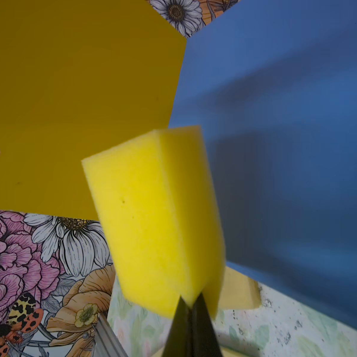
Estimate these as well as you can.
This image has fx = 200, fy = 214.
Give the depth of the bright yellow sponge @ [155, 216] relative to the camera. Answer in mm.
Close to 77 mm.
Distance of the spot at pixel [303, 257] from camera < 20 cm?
Yep
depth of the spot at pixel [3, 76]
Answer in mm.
147 mm.
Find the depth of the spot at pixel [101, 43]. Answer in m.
It's about 0.182 m away.
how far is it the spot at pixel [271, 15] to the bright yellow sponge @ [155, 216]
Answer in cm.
About 15.9 cm apart.
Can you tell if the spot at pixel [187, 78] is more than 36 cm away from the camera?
Nope
